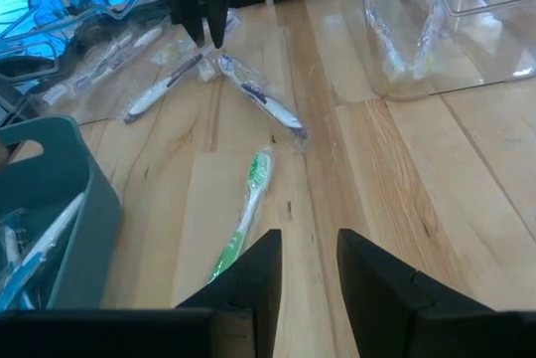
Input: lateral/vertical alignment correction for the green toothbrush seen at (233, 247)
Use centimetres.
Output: 4.4 cm to the left / 5.7 cm down.
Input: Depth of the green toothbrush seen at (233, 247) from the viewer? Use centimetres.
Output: 21.2 cm.
